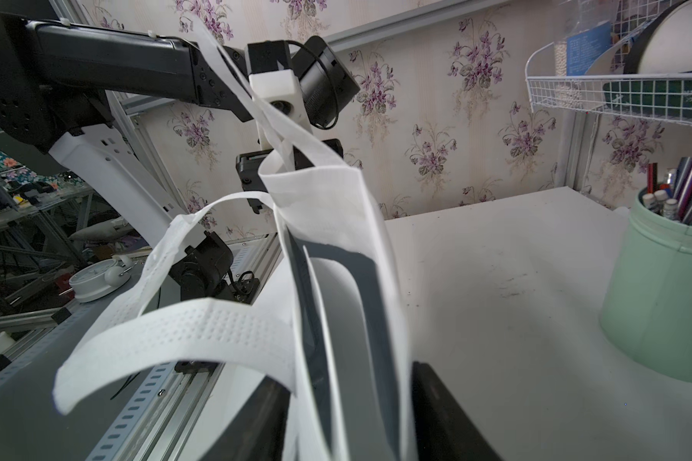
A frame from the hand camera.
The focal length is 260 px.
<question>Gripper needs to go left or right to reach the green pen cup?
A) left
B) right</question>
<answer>B</answer>
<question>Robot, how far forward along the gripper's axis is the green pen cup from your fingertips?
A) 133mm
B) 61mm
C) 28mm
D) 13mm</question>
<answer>A</answer>
